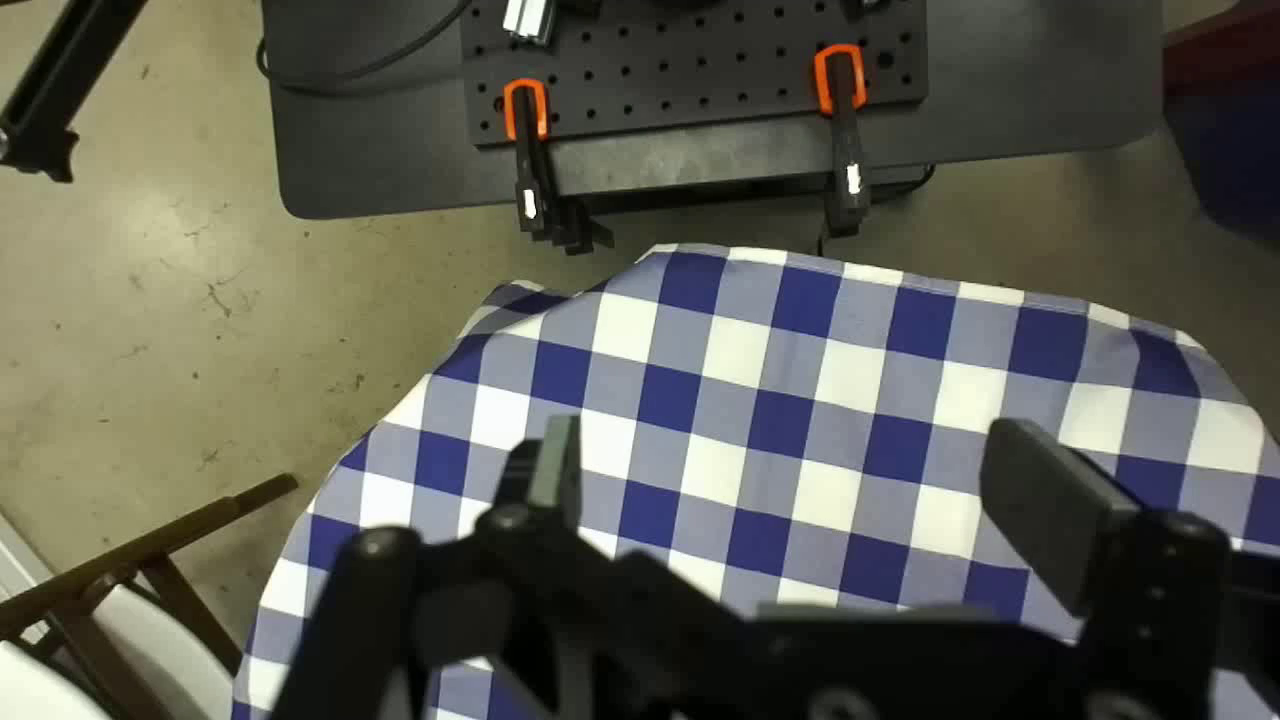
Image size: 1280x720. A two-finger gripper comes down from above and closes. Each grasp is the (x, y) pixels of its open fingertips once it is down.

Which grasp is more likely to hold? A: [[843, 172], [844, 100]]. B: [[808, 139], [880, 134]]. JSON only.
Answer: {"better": "B", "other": "too_narrow"}

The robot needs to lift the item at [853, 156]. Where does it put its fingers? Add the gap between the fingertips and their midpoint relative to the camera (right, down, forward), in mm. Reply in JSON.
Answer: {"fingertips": [[814, 137], [871, 126]], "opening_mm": 37, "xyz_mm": [135, -154, 491]}

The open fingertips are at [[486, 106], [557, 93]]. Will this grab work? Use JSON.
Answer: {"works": false, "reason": "off_balance"}

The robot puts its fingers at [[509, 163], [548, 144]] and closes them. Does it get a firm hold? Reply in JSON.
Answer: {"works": true}

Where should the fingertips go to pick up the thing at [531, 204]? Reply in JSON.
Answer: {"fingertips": [[509, 164], [550, 157]]}

